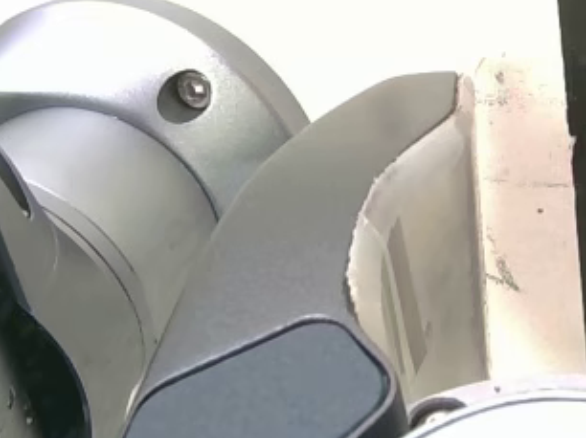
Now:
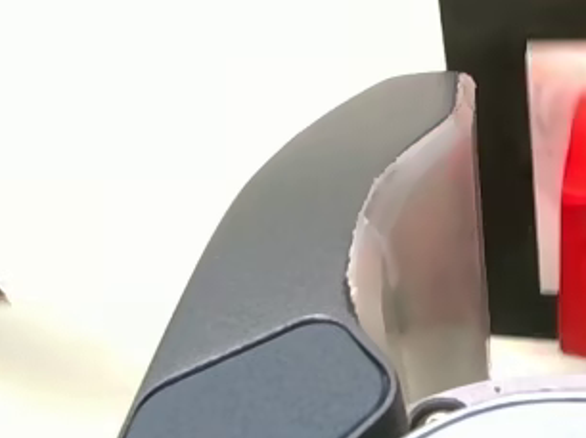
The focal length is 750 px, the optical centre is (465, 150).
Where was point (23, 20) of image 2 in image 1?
out of view
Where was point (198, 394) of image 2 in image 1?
on the gripper
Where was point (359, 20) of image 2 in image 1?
out of view
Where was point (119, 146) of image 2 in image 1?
out of view
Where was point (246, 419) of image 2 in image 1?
on the gripper
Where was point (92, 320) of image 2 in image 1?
out of view
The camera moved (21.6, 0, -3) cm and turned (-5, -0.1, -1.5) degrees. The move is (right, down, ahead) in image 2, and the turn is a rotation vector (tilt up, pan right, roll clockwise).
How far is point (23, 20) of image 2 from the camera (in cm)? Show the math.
Same point in image 1: out of view, so can't triangulate
Estimated depth ≈ 18.5 cm
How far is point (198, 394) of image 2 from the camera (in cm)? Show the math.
Same point in image 1: it moves with the camera, so can't triangulate
Estimated depth ≈ 6.8 cm
